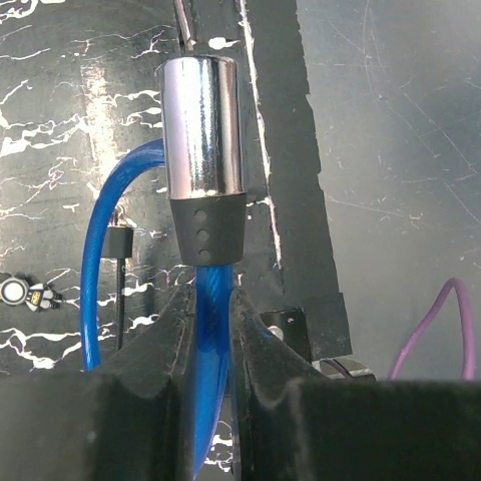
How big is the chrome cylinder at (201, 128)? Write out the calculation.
Physical size ~ 3.8 cm
Edge pixels: (196, 56), (206, 196)
Apparent size = sqrt((206 - 196)**2 + (196 - 56)**2) = 140 px
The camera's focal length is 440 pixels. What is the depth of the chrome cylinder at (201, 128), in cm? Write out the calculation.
Depth = focal length * physical size / apparent size = 440 * 3.8 / 140 = 11.9 cm
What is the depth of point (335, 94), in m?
0.439
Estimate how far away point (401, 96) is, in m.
0.441
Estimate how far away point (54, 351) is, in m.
0.435
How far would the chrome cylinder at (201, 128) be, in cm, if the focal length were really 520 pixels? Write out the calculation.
Depth = focal length * physical size / apparent size = 520 * 3.8 / 140 = 14.1 cm
